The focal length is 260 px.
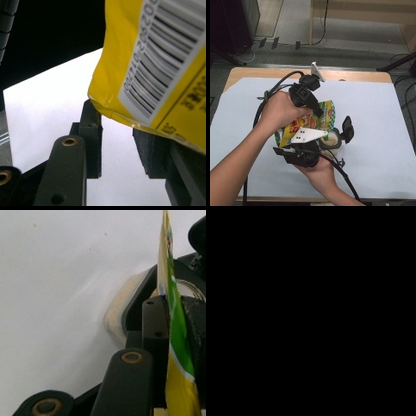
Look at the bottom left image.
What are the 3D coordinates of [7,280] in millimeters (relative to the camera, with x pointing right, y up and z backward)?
(-84, 29, -250)

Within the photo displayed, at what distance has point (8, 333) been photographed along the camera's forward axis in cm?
25.0

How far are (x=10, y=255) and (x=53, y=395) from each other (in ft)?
0.692

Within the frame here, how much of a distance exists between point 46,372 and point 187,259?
16.9 cm

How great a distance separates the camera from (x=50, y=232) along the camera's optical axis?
258 mm

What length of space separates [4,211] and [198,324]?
0.226m

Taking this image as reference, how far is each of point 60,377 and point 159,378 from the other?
189mm

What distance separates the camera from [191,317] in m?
0.090

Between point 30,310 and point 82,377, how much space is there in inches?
3.23

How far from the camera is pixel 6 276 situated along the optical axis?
250 millimetres

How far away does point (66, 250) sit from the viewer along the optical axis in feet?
0.857

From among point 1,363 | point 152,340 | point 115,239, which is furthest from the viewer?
point 115,239

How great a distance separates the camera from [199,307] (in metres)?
0.100

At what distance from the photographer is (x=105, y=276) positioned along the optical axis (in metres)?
0.269

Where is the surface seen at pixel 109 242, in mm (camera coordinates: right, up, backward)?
(8, 73, -270)

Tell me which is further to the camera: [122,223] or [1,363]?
[122,223]

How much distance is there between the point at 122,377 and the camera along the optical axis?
0.218 feet

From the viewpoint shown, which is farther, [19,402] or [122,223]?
[122,223]

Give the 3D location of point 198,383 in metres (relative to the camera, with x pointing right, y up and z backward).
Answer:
(0.031, -0.023, -0.080)

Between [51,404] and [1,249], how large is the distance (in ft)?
0.709

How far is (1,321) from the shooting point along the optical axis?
249mm

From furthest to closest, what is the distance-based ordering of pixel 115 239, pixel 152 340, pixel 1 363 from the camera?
pixel 115 239, pixel 1 363, pixel 152 340

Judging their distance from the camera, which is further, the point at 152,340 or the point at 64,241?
the point at 64,241
